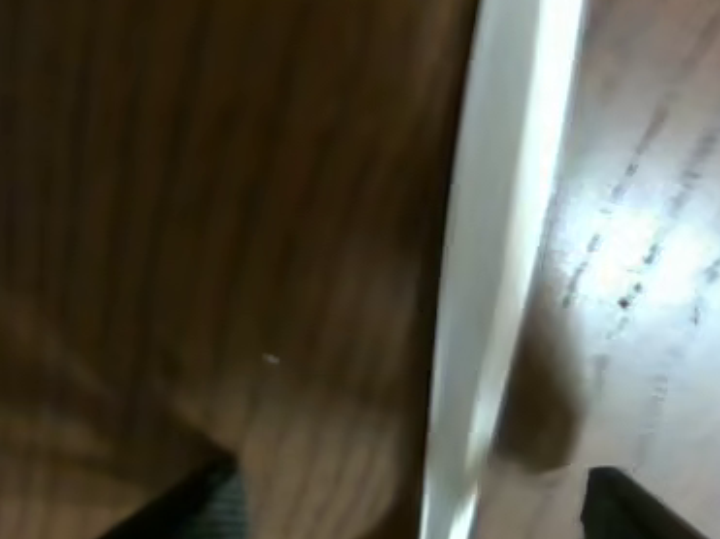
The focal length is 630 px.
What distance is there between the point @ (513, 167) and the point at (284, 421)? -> About 4.7 centimetres
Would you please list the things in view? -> Pale narrow object, wood-grain surface, dark gripper tips
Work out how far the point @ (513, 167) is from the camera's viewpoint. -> About 7.2 centimetres
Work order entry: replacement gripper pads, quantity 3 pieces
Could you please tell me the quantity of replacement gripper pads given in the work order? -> The work order lists 3 pieces.
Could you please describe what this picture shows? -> A blurry close-up shows a long, narrow, pale shiny object on a dark brown wood-grain surface, with dark gripper tips at the bottom edge.
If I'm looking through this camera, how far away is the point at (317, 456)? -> About 9.3 centimetres
